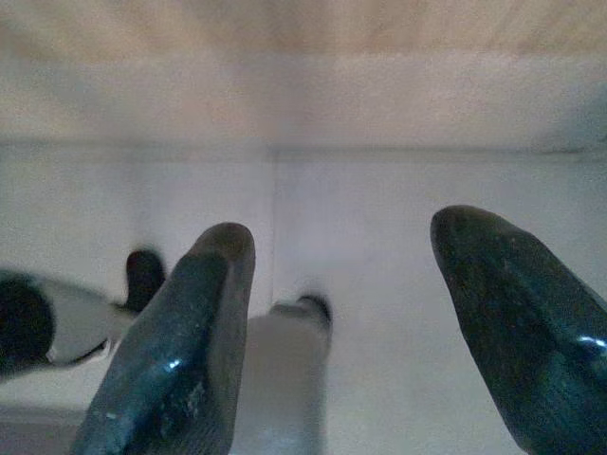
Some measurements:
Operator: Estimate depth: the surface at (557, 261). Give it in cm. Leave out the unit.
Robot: 6.6
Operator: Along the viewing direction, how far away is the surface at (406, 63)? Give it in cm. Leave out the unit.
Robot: 40.5
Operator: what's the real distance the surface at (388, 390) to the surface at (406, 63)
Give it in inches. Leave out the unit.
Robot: 18.7
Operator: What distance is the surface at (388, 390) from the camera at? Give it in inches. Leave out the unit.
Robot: 23.5
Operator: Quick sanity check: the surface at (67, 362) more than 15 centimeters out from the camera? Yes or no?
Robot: Yes
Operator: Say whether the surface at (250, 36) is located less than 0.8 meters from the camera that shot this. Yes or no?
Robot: Yes
